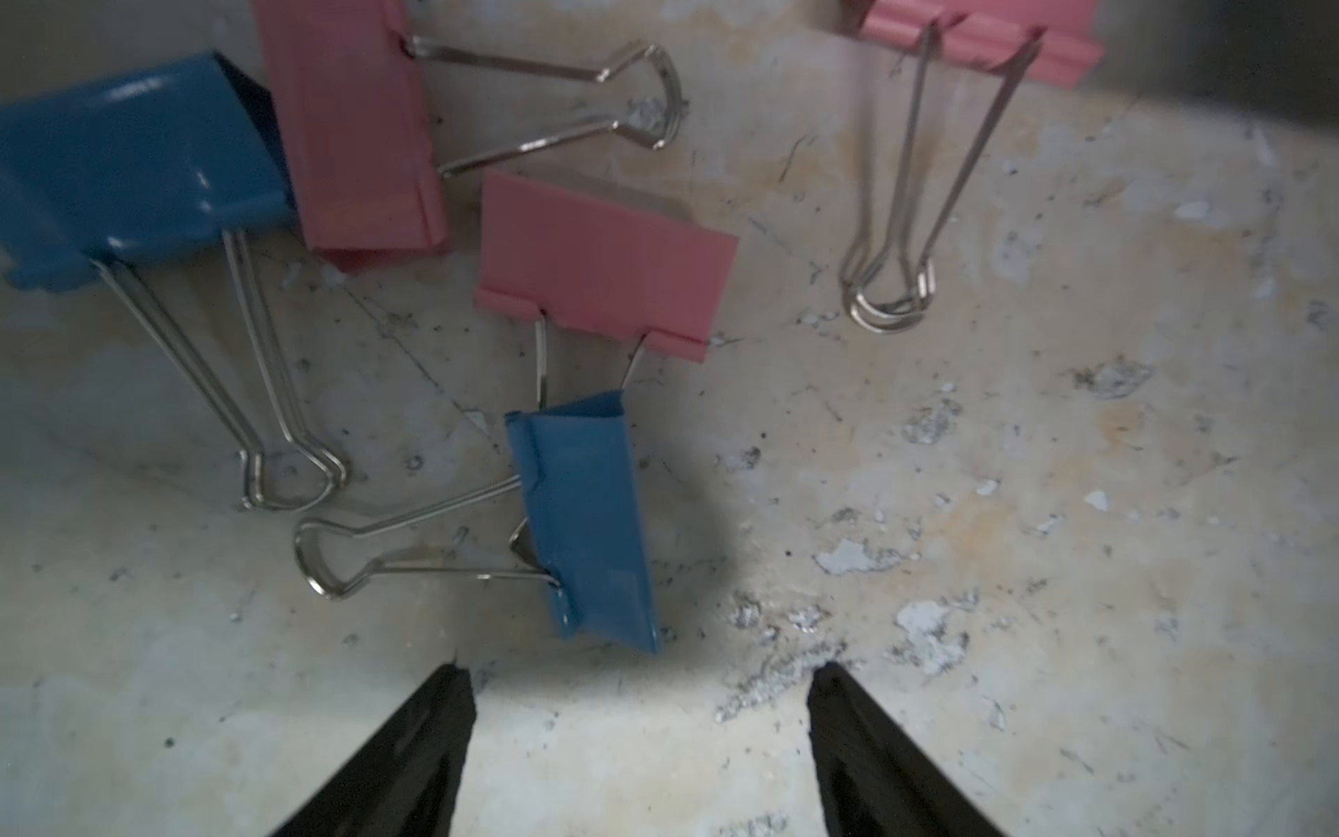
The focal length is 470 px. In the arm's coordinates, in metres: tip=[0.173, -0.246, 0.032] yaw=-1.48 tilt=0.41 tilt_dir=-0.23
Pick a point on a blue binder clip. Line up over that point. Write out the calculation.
Blue binder clip: pixel (141, 161)
Where the gripper would land: (645, 661)
Error right in the picture ≈ -0.091 m
Error up in the picture ≈ 0.096 m
Picture right, in the arm's axes = (cos(yaw), sin(yaw)) = (cos(-1.48), sin(-1.48)) = (0.091, -0.996)
Picture up, in the arm's axes = (-sin(yaw), cos(yaw)) = (0.996, 0.091)
Move = error right × picture right + error up × picture up = -0.091 × (0.091, -0.996) + 0.096 × (0.996, 0.091) = (0.087, 0.099) m
New position = tip + move = (0.173, -0.246) + (0.087, 0.099) = (0.260, -0.147) m
Length of the move = √(0.087² + 0.099²) = 0.132 m
Already lined up (within 0.02 m)? 0.132 ≥ 0.02, so no
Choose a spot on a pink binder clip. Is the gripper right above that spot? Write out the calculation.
Pink binder clip: pixel (341, 50)
Where the gripper would land: (645, 661)
Error right in the picture ≈ -0.056 m
Error up in the picture ≈ 0.116 m
Picture right, in the arm's axes = (cos(yaw), sin(yaw)) = (cos(-1.48), sin(-1.48)) = (0.091, -0.996)
Picture up, in the arm's axes = (-sin(yaw), cos(yaw)) = (0.996, 0.091)
Move = error right × picture right + error up × picture up = -0.056 × (0.091, -0.996) + 0.116 × (0.996, 0.091) = (0.110, 0.066) m
New position = tip + move = (0.173, -0.246) + (0.110, 0.066) = (0.283, -0.180) m
Length of the move = √(0.110² + 0.066²) = 0.128 m
Lined up (within 0.02 m)? 0.128 ≥ 0.02, so no
